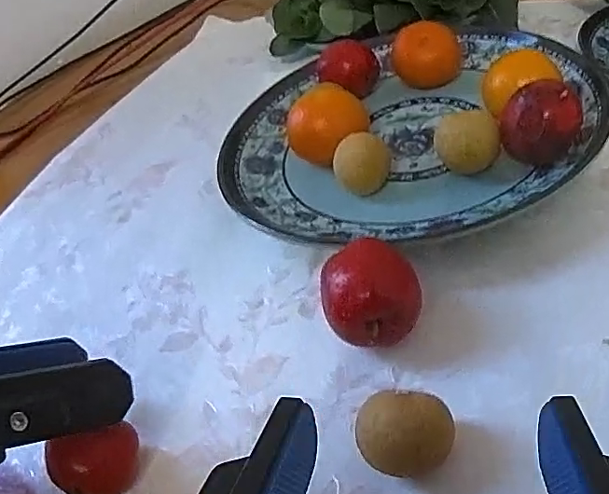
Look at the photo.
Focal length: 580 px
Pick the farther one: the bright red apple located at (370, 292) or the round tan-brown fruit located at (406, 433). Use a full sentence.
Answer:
Of the two, the bright red apple located at (370, 292) and the round tan-brown fruit located at (406, 433), the farther is the bright red apple.
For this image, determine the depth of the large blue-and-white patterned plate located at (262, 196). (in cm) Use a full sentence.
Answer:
The distance between the lens and the large blue-and-white patterned plate located at (262, 196) is 24 cm.
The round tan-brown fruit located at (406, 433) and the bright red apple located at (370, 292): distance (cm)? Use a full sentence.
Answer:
The straight-line distance between the round tan-brown fruit located at (406, 433) and the bright red apple located at (370, 292) is 4 cm.
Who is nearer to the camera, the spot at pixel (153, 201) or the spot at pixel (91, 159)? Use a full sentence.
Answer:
Between the spot at pixel (153, 201) and the spot at pixel (91, 159), the lens is nearest to the spot at pixel (153, 201).
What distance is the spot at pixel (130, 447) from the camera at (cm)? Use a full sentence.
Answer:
The estimated depth of the spot at pixel (130, 447) from the camera is 16 cm.
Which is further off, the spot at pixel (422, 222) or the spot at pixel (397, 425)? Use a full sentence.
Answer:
Of the spot at pixel (422, 222) and the spot at pixel (397, 425), the one farther from the camera is the spot at pixel (422, 222).
